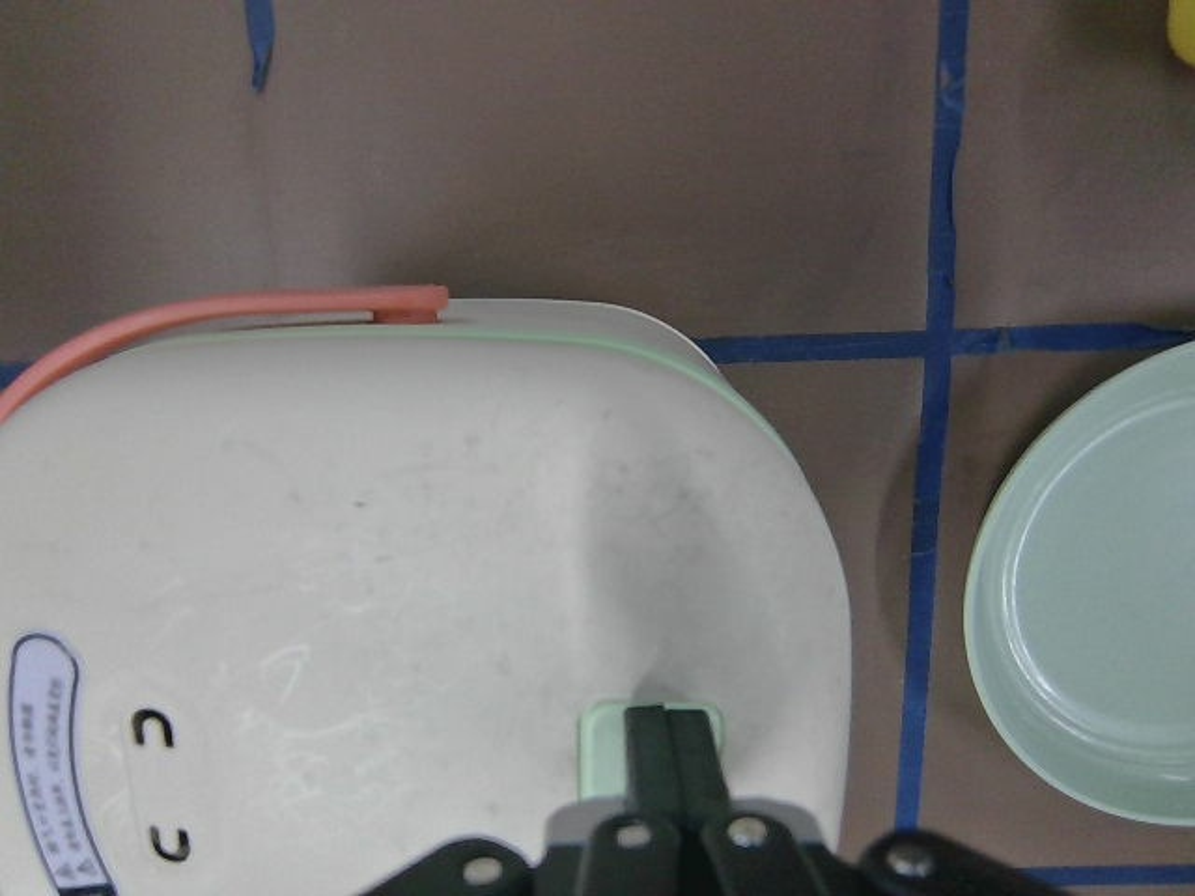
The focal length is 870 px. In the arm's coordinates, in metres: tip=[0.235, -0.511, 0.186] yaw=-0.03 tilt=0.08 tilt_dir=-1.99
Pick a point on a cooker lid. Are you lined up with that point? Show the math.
Cooker lid: at (372, 598)
Where the gripper would land: (650, 511)
Error right in the picture ≈ -0.053 m
Error up in the picture ≈ 0.031 m (measured parallel to the ground, though from here the point appears below the landing spot)
Picture right, in the arm's axes = (cos(yaw), sin(yaw)) = (cos(-0.03), sin(-0.03)) = (1.000, -0.030)
Picture up, in the arm's axes = (-sin(yaw), cos(yaw)) = (0.030, 1.000)
Move = error right × picture right + error up × picture up = -0.053 × (1.000, -0.030) + 0.031 × (0.030, 1.000) = (-0.052, 0.033) m
Target = tip + move = (0.235, -0.511) + (-0.052, 0.033) = (0.183, -0.478) m
Length of the move = √((-0.052)² + 0.033²) = 0.062 m
Lined up (within 0.02 m)? 0.062 ≥ 0.02, so no
